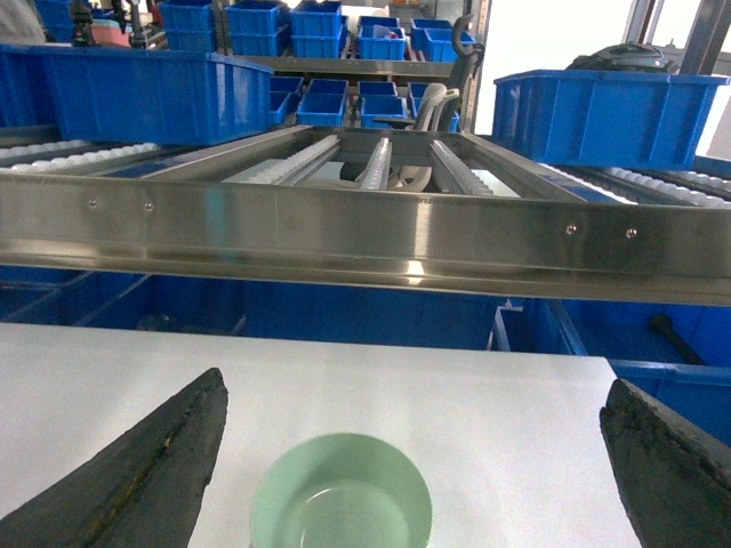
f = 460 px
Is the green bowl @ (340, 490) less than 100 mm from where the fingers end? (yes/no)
No
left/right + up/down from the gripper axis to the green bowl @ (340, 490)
34 mm left and 243 mm down
